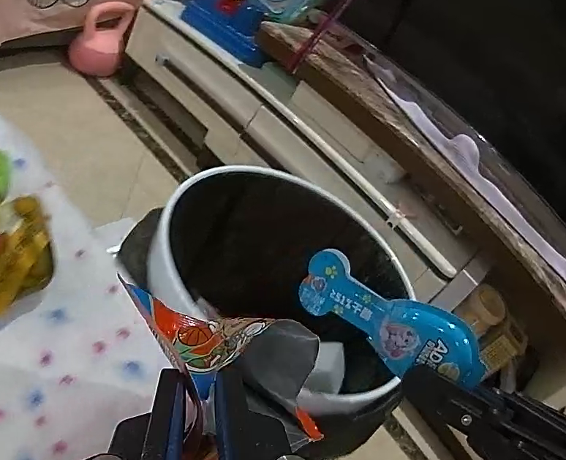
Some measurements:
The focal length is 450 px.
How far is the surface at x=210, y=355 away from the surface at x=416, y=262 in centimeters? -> 87.1
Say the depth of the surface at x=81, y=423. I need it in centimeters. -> 18.9
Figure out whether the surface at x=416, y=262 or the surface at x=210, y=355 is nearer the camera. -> surface at x=210, y=355
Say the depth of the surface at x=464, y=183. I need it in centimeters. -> 88.9
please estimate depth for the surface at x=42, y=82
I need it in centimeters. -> 122.4
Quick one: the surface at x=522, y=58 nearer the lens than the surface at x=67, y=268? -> No
